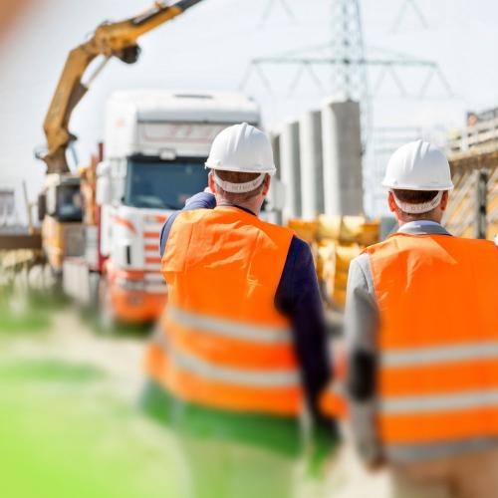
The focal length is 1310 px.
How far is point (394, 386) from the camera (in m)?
4.273
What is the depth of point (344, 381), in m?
4.116
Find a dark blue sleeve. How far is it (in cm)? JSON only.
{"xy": [305, 323], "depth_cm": 416.9}
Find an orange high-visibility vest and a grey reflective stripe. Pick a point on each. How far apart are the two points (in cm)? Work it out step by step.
Orange high-visibility vest: at (227, 315), depth ≈ 419.9 cm
Grey reflective stripe: at (228, 372), depth ≈ 413.8 cm
Difference across the image ≈ 17.7 cm
Depth difference = 419.9 - 413.8 = 6.1 cm
Total distance = √(difference across the image² + depth difference²) = √(17.7² + 6.1²) = 18.7 cm
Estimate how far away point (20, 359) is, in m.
3.974
